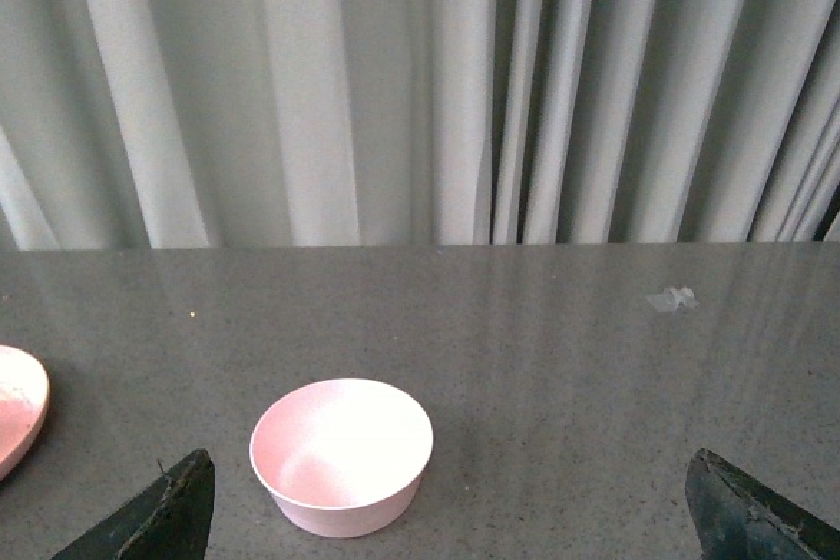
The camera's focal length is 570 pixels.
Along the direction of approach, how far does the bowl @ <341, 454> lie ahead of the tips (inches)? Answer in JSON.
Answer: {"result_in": 9.8}
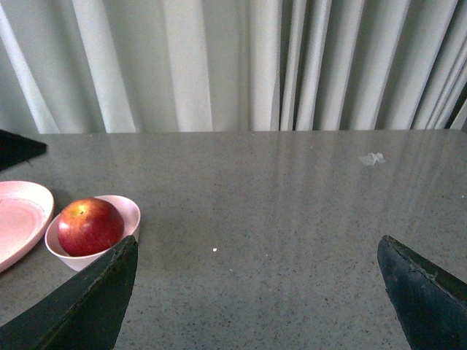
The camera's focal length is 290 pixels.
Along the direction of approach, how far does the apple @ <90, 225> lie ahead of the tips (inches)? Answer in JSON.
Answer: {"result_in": 7.7}
